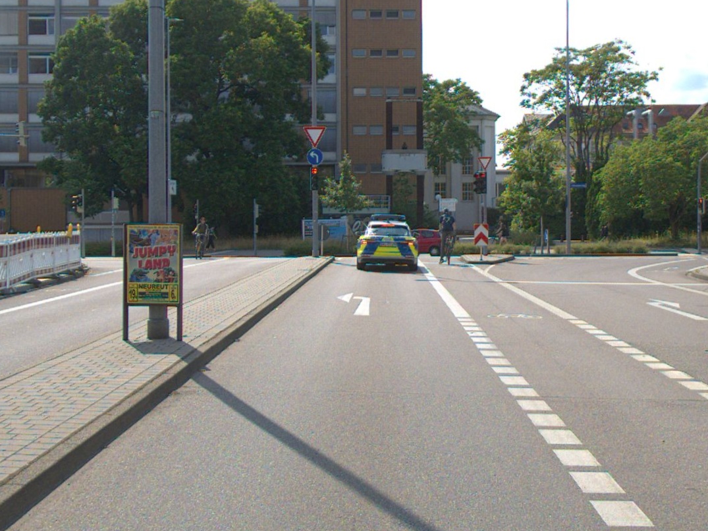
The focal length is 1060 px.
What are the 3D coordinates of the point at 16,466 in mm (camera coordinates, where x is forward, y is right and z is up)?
(6134, -1908, -1081)

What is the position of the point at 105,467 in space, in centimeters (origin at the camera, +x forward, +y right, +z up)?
(677, -155, -120)

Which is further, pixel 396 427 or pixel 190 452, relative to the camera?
pixel 396 427

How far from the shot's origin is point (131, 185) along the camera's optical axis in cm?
7514

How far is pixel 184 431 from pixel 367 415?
1.55 metres

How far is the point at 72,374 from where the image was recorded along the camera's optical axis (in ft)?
31.6

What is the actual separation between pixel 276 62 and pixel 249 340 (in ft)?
220

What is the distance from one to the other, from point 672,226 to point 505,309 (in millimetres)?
56126

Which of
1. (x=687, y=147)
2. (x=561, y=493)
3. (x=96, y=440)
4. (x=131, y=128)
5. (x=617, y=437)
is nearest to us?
(x=561, y=493)

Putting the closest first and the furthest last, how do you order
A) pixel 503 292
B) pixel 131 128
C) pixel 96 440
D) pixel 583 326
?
1. pixel 96 440
2. pixel 583 326
3. pixel 503 292
4. pixel 131 128

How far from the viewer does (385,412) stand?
8.67 metres

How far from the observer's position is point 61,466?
629 cm

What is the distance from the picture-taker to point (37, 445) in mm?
6774

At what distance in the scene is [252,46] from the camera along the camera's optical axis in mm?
76864

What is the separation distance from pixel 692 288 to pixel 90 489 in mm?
21333

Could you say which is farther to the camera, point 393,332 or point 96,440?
point 393,332

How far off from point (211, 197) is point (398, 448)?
70.2 metres

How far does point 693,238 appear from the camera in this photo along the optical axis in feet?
232

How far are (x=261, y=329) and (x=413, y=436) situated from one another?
720cm

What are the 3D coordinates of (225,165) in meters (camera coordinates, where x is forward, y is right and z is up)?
(77.71, -9.36, 6.94)

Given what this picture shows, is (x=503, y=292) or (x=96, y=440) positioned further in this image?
(x=503, y=292)

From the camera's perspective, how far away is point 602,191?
70.8 m

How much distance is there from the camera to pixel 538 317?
17.3 meters
